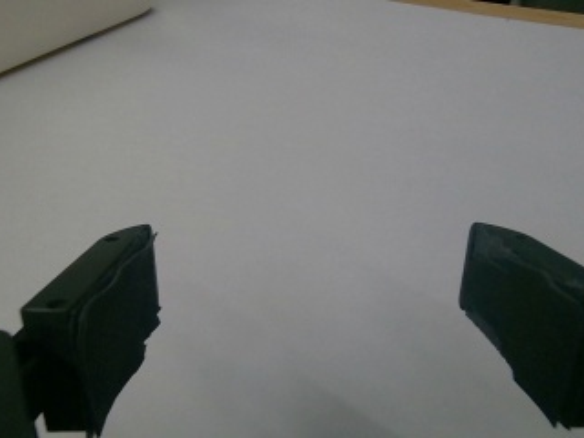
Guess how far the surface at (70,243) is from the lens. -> Around 7.3 inches.
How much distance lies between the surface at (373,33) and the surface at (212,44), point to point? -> Approximately 5.6 inches.
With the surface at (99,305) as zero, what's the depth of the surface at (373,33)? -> It's 11.3 inches farther away.
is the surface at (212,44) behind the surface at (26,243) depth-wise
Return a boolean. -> True
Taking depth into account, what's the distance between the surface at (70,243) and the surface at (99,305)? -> Roughly 5.5 inches in a straight line.
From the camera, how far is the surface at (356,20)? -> Its depth is about 14.8 inches.
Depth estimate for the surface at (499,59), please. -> It's 12.4 inches away.
